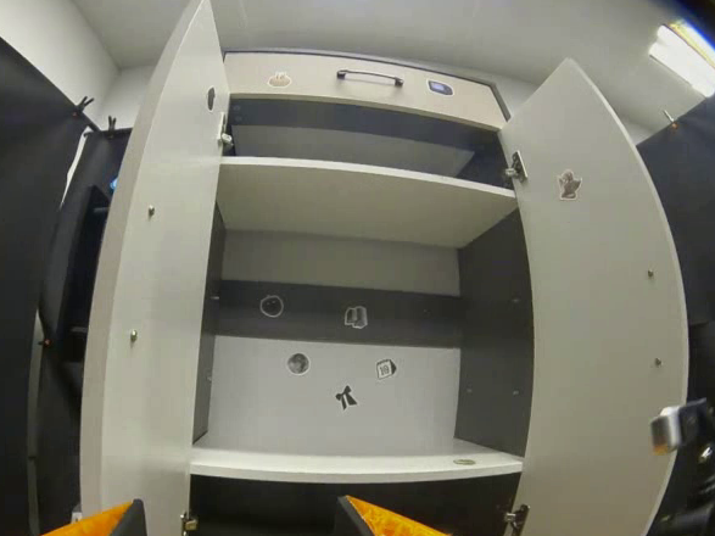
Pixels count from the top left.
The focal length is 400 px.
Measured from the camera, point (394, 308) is 30 inches away.
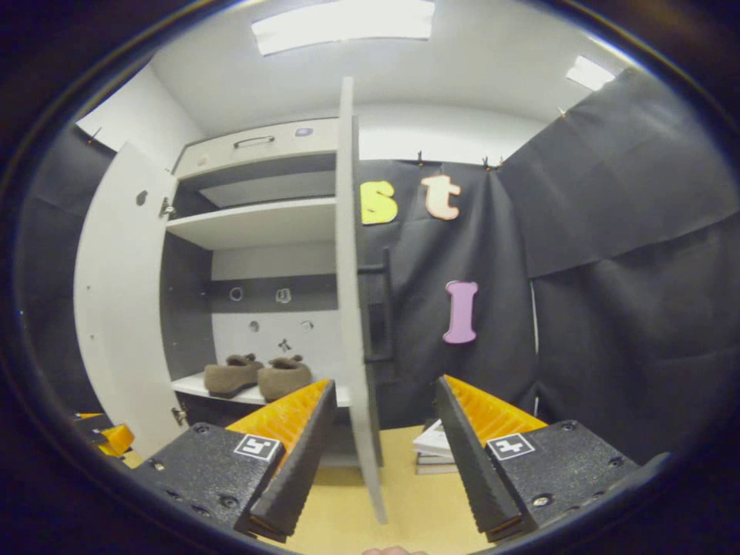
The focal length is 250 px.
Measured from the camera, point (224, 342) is 26 inches away.
